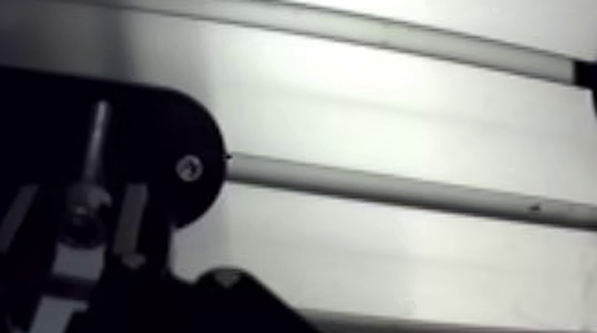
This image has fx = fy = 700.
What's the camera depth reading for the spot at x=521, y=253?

0.241 m.

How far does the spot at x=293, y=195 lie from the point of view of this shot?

0.228 m.

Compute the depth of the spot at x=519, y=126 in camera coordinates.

0.230 m.

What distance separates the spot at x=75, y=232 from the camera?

0.170 m.

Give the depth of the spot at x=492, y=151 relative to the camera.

0.231 m.

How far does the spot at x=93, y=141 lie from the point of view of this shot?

0.187 m.

